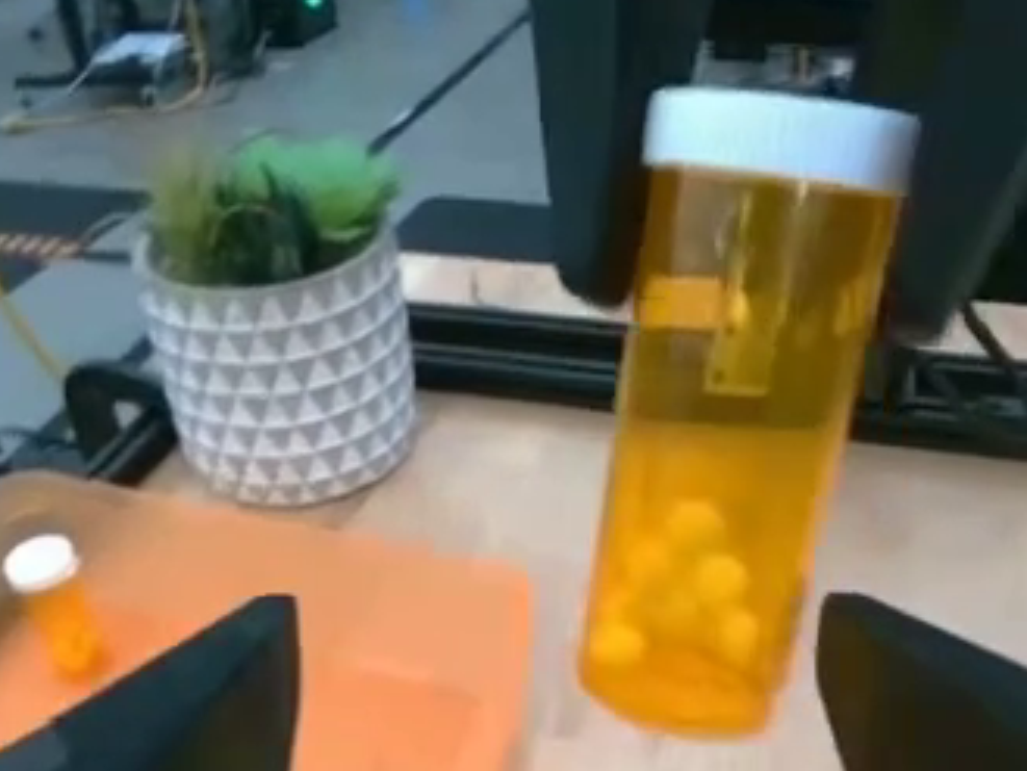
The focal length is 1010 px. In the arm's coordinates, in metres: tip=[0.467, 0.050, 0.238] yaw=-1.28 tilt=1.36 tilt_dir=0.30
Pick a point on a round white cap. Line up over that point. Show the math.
Round white cap: at (725, 129)
Spot straight below the gripper: (565, 644)
Gap right in the image ≈ 0.015 m
Gap up in the image ≈ 0.008 m
Image right, in the arm's axes = (cos(yaw), sin(yaw)) = (cos(-1.28), sin(-1.28)) = (0.287, -0.958)
Image up, in the arm's axes = (-sin(yaw), cos(yaw)) = (0.958, 0.287)
Move = gap right × image right + gap up × image up = 0.015 × (0.287, -0.958) + 0.008 × (0.958, 0.287) = (0.012, -0.012) m
New position = tip + move = (0.467, 0.050) + (0.012, -0.012) = (0.479, 0.038) m
Distance to move = √(0.012² + (-0.012)²) = 0.017 m
Lined up already (within 0.02 m)? 0.017 < 0.02, so yes
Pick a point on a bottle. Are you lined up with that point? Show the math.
Bottle: at (772, 166)
Spot straight below the gripper: (565, 644)
Gap right in the image ≈ 0.018 m
Gap up in the image ≈ 0.005 m
Image right, in the arm's axes = (cos(yaw), sin(yaw)) = (cos(-1.28), sin(-1.28)) = (0.287, -0.958)
Image up, in the arm's axes = (-sin(yaw), cos(yaw)) = (0.958, 0.287)
Move = gap right × image right + gap up × image up = 0.018 × (0.287, -0.958) + 0.005 × (0.958, 0.287) = (0.010, -0.016) m
New position = tip + move = (0.467, 0.050) + (0.010, -0.016) = (0.477, 0.034) m
Distance to move = √(0.010² + (-0.016)²) = 0.019 m
Lined up (within 0.02 m)? 0.019 < 0.02, so yes
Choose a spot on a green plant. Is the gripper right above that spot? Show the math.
Green plant: at (266, 210)
Spot straight below the gripper: (565, 644)
Gap right in the image ≈ -0.108 m
Gap up in the image ≈ 0.361 m
Image right, in the arm's axes = (cos(yaw), sin(yaw)) = (cos(-1.28), sin(-1.28)) = (0.287, -0.958)
Image up, in the arm's axes = (-sin(yaw), cos(yaw)) = (0.958, 0.287)
Move = gap right × image right + gap up × image up = -0.108 × (0.287, -0.958) + 0.361 × (0.958, 0.287) = (0.315, 0.207) m
New position = tip + move = (0.467, 0.050) + (0.315, 0.207) = (0.782, 0.257) m
Distance to move = √(0.315² + 0.207²) = 0.377 m
Lined up (within 0.02 m)? 0.377 ≥ 0.02, so no
